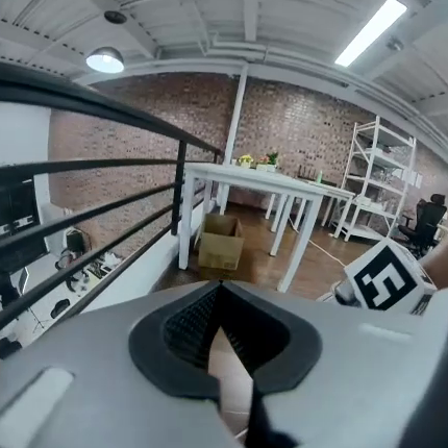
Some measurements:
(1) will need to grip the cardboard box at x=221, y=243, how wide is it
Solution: about 290 millimetres
